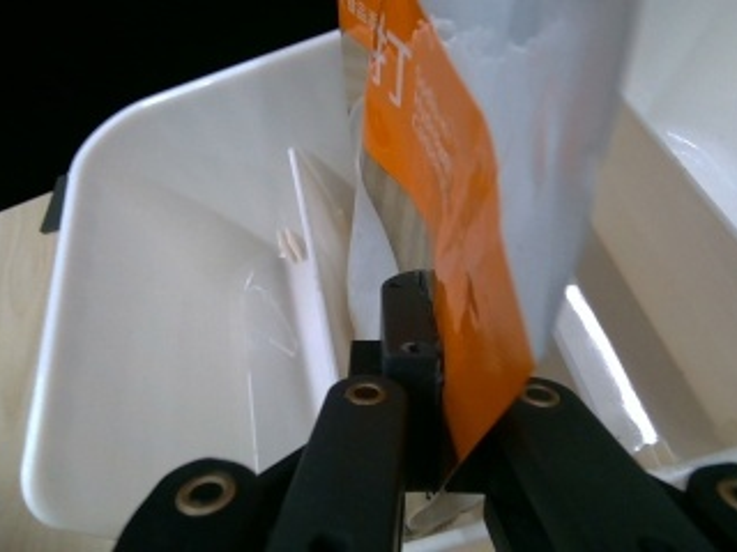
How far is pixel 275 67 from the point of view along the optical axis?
161mm

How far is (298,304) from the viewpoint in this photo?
0.720 feet

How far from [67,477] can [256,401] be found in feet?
0.304

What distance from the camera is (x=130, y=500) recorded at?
12.4cm

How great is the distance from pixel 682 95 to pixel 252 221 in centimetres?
18.3

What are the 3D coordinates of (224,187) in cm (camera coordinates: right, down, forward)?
(-5.6, -3.5, 19.5)

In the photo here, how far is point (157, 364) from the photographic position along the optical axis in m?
0.157

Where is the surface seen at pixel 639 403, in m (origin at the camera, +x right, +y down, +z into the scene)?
(0.091, 0.043, 0.166)

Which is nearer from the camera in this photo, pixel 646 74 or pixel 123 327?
pixel 123 327

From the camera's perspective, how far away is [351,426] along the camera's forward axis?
6.5cm

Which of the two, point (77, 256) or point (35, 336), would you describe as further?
point (35, 336)

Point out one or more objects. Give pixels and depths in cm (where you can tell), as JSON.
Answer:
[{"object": "packet", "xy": [484, 173]}, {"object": "bin", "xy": [148, 346], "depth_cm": 15.6}]

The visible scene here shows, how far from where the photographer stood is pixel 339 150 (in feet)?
0.620

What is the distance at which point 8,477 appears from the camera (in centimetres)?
21.2

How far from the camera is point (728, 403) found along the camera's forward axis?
0.146 meters

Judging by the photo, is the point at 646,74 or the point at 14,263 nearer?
the point at 646,74

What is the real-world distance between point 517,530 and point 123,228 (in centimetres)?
15.0

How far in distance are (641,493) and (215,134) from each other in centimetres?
16.5
